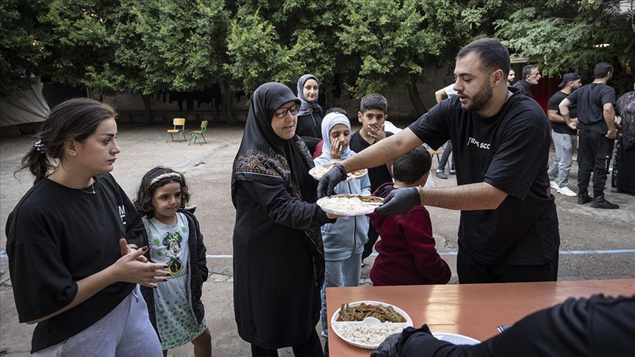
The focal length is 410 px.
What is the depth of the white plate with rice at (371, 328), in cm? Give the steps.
Endpoints: (330, 325), (413, 325)
Actual size ≈ 35.9 cm
Apparent size = 413 − 330 = 83 px
Distance = focal length × actual size ÷ apparent size = 410 × 35.9 ÷ 83 = 177.3 cm
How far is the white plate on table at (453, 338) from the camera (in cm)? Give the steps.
Endpoints: (432, 334), (480, 342)
Actual size ≈ 20.0 cm
Apparent size = √((480 − 432)² + (342 − 334)²) = 49 px
Distance = focal length × actual size ÷ apparent size = 410 × 20.0 ÷ 49 = 167.3 cm
